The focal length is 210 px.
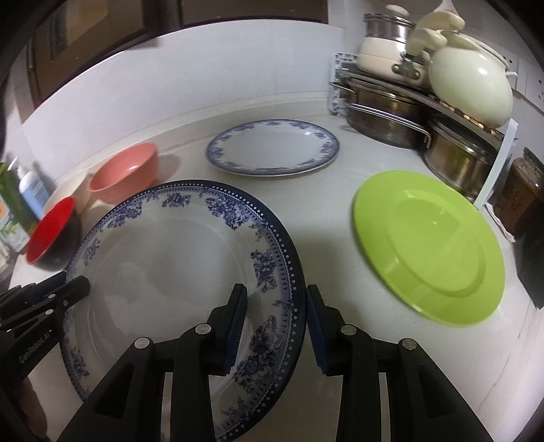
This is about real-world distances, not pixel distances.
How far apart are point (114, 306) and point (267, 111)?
429 mm

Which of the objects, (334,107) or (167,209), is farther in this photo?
(334,107)

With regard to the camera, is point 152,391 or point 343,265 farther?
point 343,265

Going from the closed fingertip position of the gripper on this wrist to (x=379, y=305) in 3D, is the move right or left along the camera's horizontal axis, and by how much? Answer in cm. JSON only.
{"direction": "right", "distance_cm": 8.5}

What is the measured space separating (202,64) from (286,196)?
312 mm

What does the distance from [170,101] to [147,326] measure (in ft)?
1.265

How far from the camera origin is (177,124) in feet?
1.123

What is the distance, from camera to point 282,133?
366 mm

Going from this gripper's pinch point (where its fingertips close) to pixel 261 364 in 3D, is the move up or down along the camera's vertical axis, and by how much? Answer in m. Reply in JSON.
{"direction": "down", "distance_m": 0.031}

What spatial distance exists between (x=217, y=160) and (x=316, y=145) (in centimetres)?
16.0

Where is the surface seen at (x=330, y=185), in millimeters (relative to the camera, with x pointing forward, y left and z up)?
(255, -70, 60)

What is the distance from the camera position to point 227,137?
0.350 m

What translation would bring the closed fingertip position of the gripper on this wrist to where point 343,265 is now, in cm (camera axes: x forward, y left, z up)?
(5.1, -6.1, 0.8)

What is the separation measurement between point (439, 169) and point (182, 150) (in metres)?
0.470

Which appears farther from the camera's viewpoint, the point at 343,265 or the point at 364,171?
the point at 364,171

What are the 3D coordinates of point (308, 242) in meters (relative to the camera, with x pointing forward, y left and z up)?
(0.199, -0.032, -0.008)

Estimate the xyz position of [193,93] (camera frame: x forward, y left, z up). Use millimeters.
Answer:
(317, 156, 270)

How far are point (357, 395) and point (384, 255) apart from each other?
0.147m

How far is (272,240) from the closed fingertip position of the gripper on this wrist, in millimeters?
32

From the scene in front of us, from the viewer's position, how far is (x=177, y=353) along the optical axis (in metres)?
0.061

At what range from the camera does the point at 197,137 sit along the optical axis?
1.223 feet

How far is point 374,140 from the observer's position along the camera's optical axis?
35.2 cm

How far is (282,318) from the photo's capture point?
10.6 cm

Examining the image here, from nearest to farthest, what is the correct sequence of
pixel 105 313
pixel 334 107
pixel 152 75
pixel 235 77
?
pixel 105 313, pixel 152 75, pixel 235 77, pixel 334 107

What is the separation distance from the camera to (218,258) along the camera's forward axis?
0.145 m

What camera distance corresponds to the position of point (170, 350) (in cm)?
6.6

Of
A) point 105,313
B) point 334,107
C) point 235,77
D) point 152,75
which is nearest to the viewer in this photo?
point 105,313
